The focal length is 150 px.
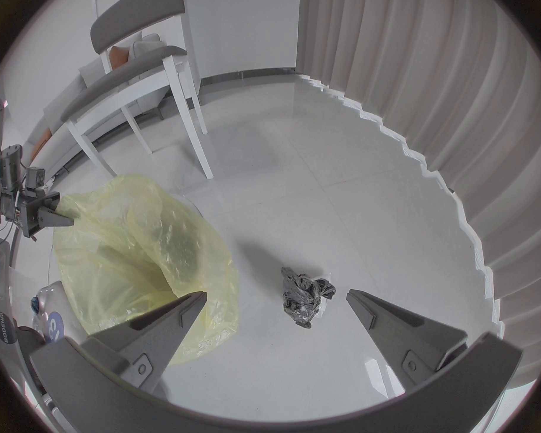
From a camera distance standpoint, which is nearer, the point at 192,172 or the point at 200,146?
the point at 200,146

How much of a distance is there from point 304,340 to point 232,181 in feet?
1.783

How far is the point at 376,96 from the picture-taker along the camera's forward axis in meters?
0.736

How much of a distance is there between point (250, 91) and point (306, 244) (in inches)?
53.66

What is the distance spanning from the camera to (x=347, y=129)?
2.489ft

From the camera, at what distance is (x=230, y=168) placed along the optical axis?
59.0cm

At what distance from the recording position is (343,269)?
38.7cm

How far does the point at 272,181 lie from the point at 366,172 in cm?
41.3

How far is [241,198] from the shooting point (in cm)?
51.4

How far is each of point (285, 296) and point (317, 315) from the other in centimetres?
11.5

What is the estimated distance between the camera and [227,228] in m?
0.461

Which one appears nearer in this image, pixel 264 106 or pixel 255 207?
pixel 255 207

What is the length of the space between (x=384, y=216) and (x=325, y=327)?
1.359 feet

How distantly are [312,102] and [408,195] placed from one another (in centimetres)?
92.9

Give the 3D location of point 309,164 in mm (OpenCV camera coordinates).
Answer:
(157, -210, 593)

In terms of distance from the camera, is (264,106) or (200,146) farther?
(264,106)

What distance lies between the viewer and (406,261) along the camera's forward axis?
379mm

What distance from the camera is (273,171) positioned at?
0.576m

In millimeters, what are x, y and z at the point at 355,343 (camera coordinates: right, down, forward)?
(212, 322, 285)

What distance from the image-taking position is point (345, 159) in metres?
0.615

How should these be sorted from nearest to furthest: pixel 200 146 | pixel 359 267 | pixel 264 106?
pixel 359 267 → pixel 200 146 → pixel 264 106

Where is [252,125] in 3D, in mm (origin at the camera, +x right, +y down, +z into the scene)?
(-100, -496, 763)

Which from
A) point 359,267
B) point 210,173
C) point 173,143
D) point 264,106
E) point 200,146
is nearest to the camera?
point 359,267
